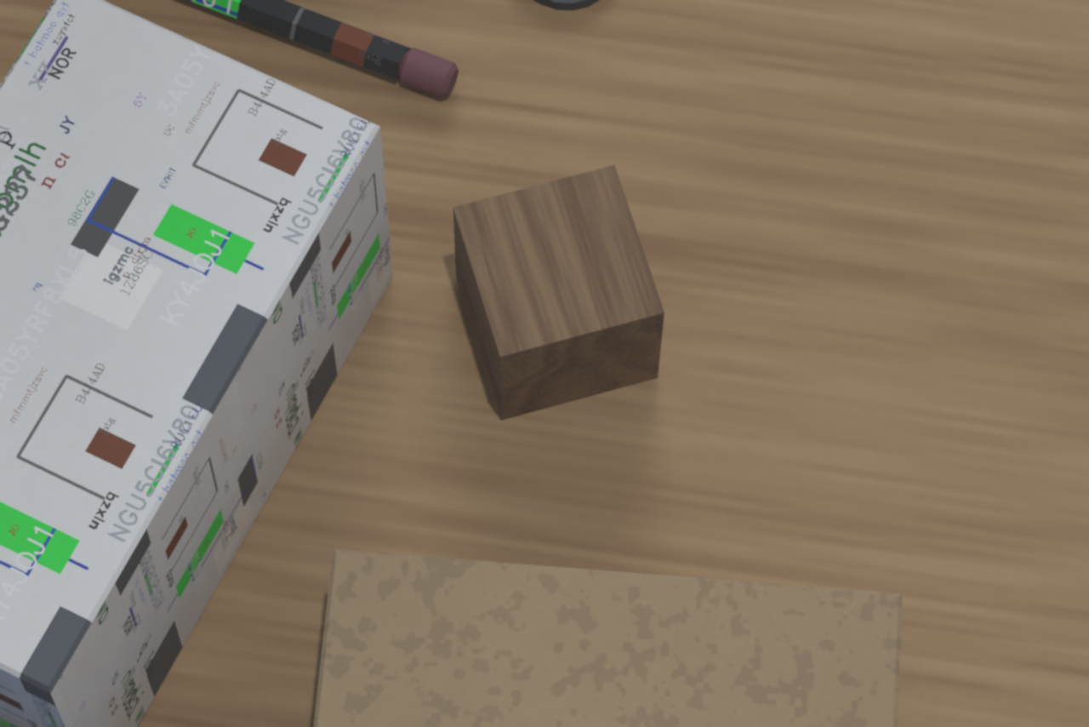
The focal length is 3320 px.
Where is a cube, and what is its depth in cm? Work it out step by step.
Pixel: (558, 292)
Edge pixels: (530, 187), (587, 396)
Size in the image = sqrt((587 - 530)^2 + (396 - 187)^2) = 217 px
Actual size: about 4.6 cm
Depth = focal length * actual size / size in the image = 3320 * 4.6 / 217 = 70.4 cm
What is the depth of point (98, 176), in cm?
61.4
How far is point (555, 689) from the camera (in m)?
0.613
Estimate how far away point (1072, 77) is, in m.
0.703
